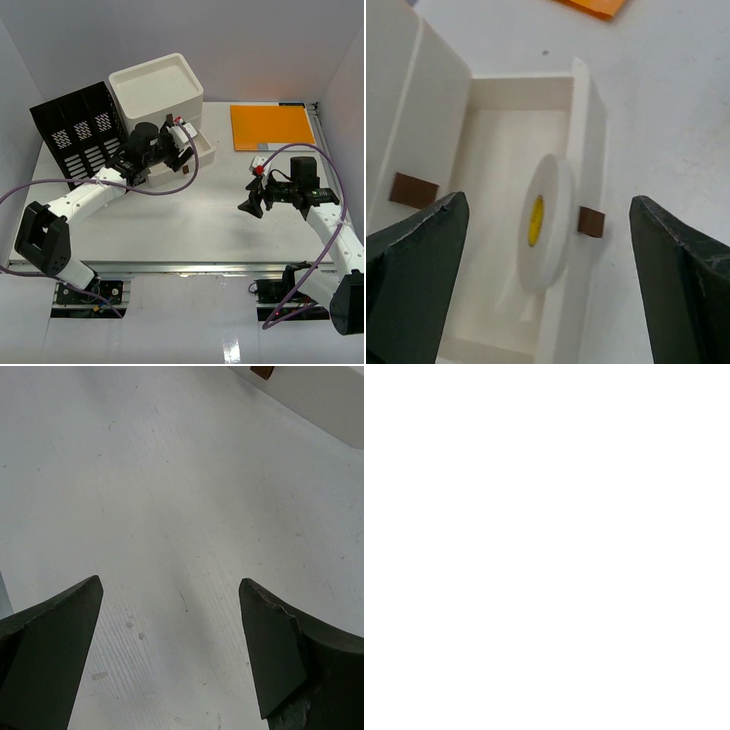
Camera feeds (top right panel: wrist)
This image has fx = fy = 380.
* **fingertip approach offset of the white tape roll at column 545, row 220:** 6.5 cm
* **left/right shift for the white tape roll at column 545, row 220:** 0.6 cm to the left
